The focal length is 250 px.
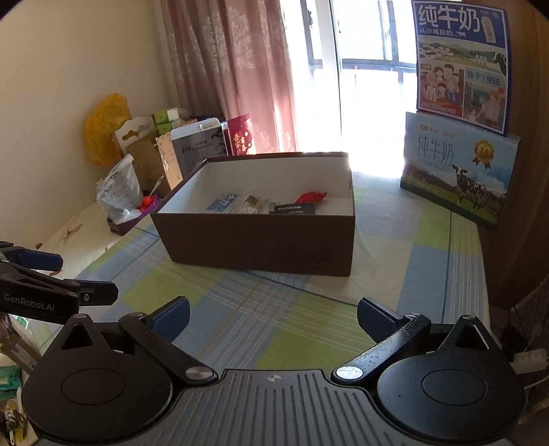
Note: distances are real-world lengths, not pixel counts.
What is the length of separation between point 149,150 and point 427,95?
127.5 centimetres

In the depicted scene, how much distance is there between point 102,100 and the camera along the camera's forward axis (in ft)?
4.22

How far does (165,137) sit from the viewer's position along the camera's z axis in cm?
121.4

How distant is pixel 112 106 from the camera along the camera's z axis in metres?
1.29

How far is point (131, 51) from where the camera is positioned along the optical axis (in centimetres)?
139.6

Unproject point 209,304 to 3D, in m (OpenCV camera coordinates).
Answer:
(-0.104, 0.108, 0.397)

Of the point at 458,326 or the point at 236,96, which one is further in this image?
the point at 236,96

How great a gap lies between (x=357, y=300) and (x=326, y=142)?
5.220 ft

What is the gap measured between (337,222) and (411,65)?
296.4 centimetres

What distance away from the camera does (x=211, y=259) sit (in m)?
0.45

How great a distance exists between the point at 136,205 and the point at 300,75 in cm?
126.5

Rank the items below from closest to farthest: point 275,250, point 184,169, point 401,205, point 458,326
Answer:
point 458,326 < point 275,250 < point 401,205 < point 184,169

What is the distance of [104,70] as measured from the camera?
1268 mm

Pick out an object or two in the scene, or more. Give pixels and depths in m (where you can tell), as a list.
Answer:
- black box marked FLYCO (293, 209)
- brown cardboard box (260, 243): 0.394 m
- red wrapper (310, 197): 0.551 m

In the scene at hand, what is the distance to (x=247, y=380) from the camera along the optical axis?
0.06 meters

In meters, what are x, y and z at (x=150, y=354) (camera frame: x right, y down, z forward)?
(-0.036, 0.034, 0.063)

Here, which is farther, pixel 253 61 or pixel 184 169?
pixel 253 61

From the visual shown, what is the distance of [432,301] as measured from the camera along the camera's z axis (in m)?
0.33
